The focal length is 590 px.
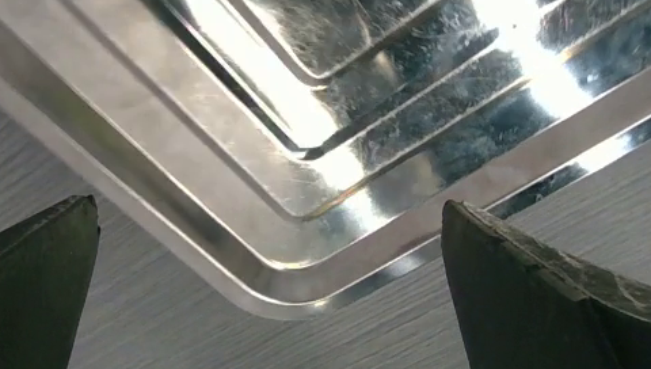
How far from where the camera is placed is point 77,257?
132 millimetres

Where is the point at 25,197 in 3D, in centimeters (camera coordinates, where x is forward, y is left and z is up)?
(23.1, 12.3, -0.5)

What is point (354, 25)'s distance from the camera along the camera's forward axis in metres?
0.20

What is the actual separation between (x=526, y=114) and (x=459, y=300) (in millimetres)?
106

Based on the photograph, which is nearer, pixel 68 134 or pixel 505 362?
pixel 505 362

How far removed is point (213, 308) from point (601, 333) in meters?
0.21

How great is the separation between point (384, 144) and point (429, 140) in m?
0.02

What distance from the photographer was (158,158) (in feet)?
0.74

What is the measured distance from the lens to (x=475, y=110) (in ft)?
0.72

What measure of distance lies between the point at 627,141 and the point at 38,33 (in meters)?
0.22

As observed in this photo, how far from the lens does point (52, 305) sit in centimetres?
11.7

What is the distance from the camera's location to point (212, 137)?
0.22 m

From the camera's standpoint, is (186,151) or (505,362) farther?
(186,151)

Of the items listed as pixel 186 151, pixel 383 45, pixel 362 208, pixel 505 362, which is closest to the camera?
pixel 505 362

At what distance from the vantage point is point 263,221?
0.25 metres

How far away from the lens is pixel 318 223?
247 millimetres

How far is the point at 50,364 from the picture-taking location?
0.12 m

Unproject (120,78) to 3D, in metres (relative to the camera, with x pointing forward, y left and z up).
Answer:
(0.203, 0.074, 0.038)

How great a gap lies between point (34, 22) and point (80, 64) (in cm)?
2.1

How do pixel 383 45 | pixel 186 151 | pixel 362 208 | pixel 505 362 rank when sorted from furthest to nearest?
pixel 362 208 > pixel 186 151 > pixel 383 45 > pixel 505 362

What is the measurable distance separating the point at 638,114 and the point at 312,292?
0.493 feet

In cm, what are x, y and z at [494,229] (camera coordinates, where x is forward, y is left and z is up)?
(12.1, -3.3, -0.9)

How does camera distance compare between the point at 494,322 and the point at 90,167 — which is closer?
the point at 494,322
